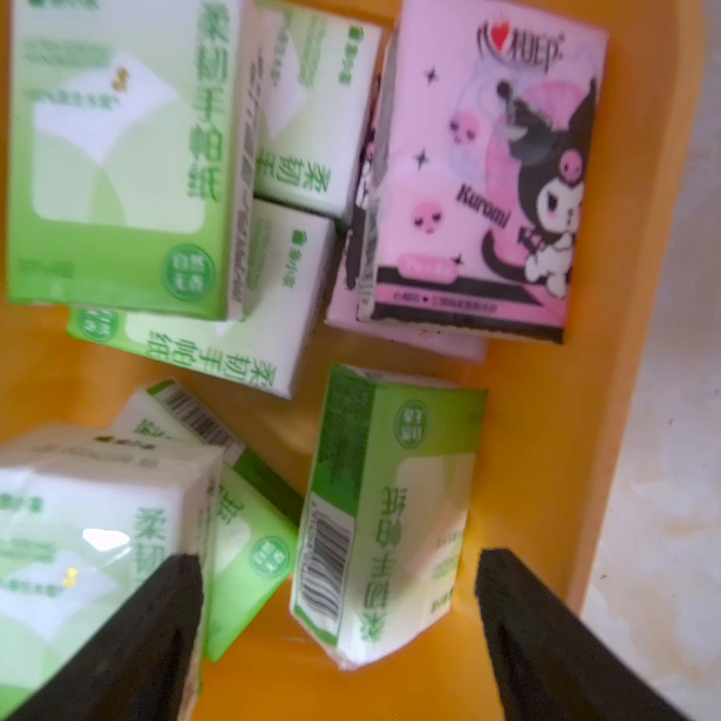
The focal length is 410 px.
the pink tissue pack at pixel (488, 101) relative to the jaws, all three axes please
Measure in m. -> right 0.037 / up 0.096 / forward 0.050
How far do the fingertips need to slide left or right to match up with the green pack at pixel (388, 497)? Measure in m. -> right 0.015
How far does the arm still need to advance before the fingertips are even with the green pack at pixel (388, 497)? Measure in m. Digits only. -> 0.022
In the wrist cam, what up/down offset separates the end effector's pointing axis from the green pack at pixel (388, 497)? Measure in m. -> up 0.005
